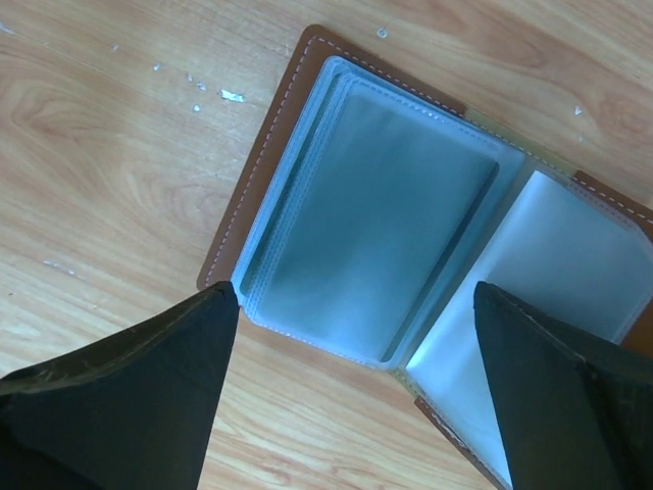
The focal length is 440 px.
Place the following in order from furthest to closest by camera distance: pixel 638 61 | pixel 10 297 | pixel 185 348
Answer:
pixel 10 297
pixel 638 61
pixel 185 348

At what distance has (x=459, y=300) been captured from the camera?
0.15 meters

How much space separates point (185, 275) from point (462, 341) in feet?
0.36

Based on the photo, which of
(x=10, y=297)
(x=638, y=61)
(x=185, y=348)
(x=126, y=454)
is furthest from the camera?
(x=10, y=297)

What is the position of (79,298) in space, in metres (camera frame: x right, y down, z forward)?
(-0.102, 0.022, 0.188)

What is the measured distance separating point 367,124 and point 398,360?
89mm

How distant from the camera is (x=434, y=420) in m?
0.19

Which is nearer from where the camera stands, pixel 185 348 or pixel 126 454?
pixel 126 454

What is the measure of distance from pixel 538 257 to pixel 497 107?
0.05 metres

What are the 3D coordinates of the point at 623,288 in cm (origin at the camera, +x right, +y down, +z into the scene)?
(8.1, 1.2, 11.3)

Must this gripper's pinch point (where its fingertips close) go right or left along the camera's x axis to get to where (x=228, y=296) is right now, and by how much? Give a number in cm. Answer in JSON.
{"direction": "left", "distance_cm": 3.6}

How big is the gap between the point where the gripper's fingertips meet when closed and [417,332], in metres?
0.03

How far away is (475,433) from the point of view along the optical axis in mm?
144

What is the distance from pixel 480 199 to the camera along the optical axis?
5.47 inches

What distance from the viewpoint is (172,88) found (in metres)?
0.15

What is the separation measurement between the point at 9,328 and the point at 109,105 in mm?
113

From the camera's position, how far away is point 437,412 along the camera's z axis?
6.31 inches

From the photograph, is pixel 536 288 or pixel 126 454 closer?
pixel 126 454

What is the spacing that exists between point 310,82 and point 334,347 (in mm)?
95

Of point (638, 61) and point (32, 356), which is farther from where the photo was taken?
point (32, 356)

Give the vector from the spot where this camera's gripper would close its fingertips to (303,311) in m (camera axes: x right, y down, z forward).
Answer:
(-0.013, 0.007, 0.011)

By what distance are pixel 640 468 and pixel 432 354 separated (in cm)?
10.0

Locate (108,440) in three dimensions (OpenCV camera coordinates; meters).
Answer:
(-0.037, 0.033, 0.077)

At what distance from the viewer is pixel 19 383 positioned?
2.82 inches

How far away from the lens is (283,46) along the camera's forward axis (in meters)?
0.14

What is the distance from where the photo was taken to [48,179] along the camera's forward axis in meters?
0.17

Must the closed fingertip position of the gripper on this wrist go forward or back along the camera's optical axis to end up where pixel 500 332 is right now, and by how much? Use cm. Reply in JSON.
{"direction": "back", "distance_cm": 3.0}
